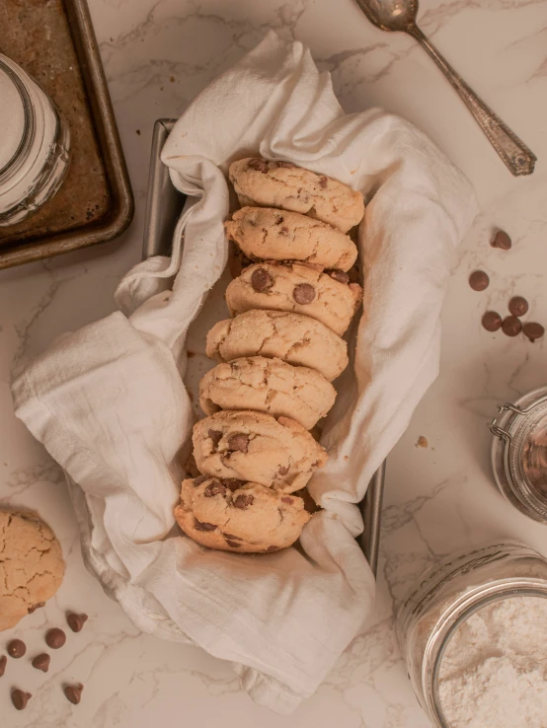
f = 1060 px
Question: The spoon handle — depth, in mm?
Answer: Looks like 596 millimeters.

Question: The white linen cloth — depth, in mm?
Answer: Looks like 543 millimeters.

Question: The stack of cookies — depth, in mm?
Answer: Looks like 518 millimeters.

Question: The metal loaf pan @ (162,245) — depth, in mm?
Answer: Looks like 569 millimeters.

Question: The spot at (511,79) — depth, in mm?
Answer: Looks like 598 millimeters.

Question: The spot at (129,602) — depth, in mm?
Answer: Looks like 557 millimeters.

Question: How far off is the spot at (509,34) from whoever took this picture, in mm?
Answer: Roughly 597 millimeters.

